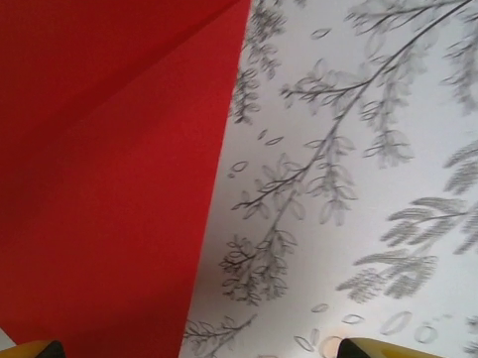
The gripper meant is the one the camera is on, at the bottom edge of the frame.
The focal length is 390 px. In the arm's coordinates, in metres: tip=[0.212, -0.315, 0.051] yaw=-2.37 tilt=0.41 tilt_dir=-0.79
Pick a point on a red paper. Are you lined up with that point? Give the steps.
Red paper: at (61, 103)
Spot straight below the gripper: (200, 311)
Offset right in the picture ≈ -0.043 m
Offset up in the picture ≈ 0.070 m
Picture right, in the arm's axes = (cos(yaw), sin(yaw)) = (cos(-2.37), sin(-2.37)) = (-0.717, -0.697)
Picture up, in the arm's axes = (-sin(yaw), cos(yaw)) = (0.697, -0.717)
Move = offset right × picture right + offset up × picture up = -0.043 × (-0.717, -0.697) + 0.070 × (0.697, -0.717) = (0.080, -0.020) m
New position = tip + move = (0.212, -0.315) + (0.080, -0.020) = (0.292, -0.335) m
Distance to move = √(0.080² + (-0.020)²) = 0.082 m
Lined up (within 0.02 m)? 0.082 ≥ 0.02, so no
